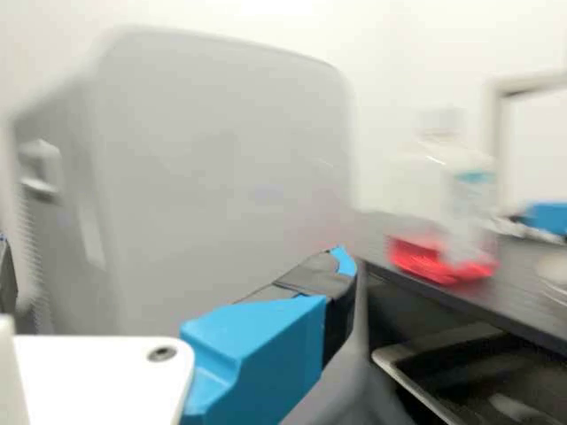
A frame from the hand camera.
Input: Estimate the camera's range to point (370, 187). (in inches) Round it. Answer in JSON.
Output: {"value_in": 48}
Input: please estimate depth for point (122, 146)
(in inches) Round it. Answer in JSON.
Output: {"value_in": 10}
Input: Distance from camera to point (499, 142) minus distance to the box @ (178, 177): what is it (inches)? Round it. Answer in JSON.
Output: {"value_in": 14}
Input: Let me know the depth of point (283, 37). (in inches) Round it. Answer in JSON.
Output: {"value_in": 41}
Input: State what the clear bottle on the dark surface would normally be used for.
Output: A bottle like that is normally used to hold and dispense liquid.
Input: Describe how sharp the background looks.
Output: Blurry, out of focus
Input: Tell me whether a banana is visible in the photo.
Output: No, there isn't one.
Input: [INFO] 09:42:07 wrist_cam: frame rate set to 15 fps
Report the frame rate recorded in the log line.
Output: 15 fps
